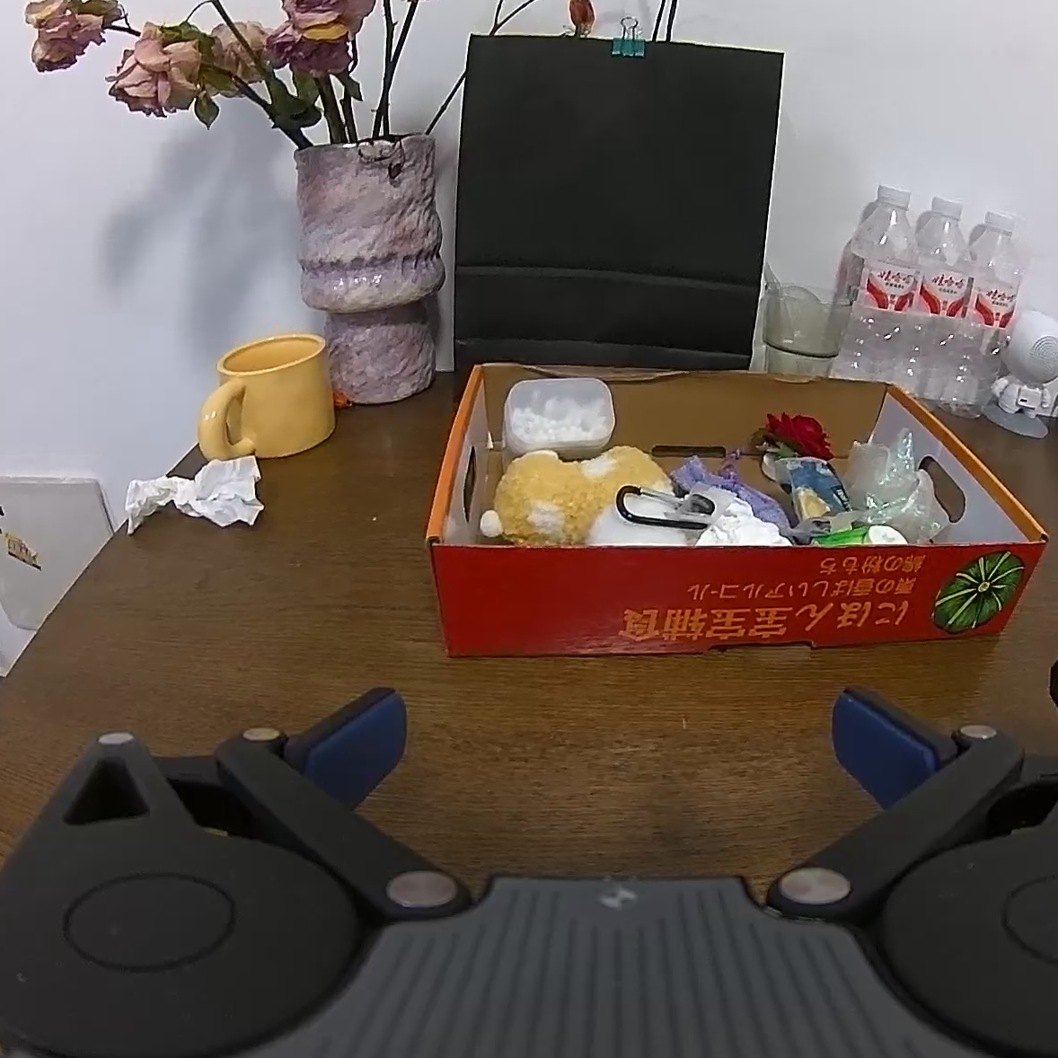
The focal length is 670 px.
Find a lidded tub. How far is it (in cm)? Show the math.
Position in the image: (559, 417)
Opposite edges: (503, 418), (614, 418)
Size in pixels = 614 - 503 = 111 px
Actual size: about 6.9 cm
Distance from the camera = focal length * actual size / size in pixels = 670 * 6.9 / 111 = 41.6 cm
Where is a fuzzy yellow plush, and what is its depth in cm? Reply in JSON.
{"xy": [562, 489], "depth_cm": 37.6}
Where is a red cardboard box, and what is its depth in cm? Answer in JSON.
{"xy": [715, 596], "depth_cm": 31.5}
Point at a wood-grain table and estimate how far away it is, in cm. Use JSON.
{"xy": [266, 628], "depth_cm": 33.5}
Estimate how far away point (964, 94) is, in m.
0.510
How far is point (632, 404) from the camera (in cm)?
49.9
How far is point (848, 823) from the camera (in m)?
0.257
